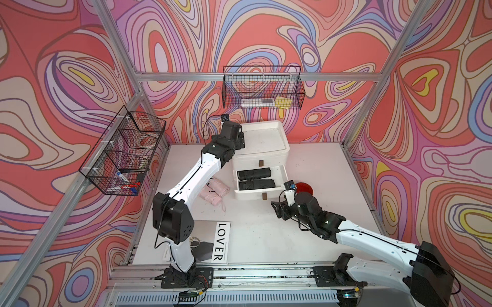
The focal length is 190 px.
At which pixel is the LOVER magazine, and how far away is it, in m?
(210, 241), 0.802 m
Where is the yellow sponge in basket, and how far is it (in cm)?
(285, 102), 92.6 cm
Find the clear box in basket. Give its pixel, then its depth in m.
(259, 102), 0.828 m
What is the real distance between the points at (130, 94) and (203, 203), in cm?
63.2
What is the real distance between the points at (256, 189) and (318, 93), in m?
0.621
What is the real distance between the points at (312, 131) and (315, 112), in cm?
14.3
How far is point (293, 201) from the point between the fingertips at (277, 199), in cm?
10.4
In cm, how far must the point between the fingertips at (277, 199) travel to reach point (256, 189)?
10.5
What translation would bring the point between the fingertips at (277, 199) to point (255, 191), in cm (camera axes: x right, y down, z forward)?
-9.8, -3.1, 2.9
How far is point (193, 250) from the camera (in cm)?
78.1
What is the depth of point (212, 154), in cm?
58.7
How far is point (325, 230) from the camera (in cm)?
57.6
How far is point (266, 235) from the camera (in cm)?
86.2
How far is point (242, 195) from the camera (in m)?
0.868
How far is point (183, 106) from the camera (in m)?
1.056
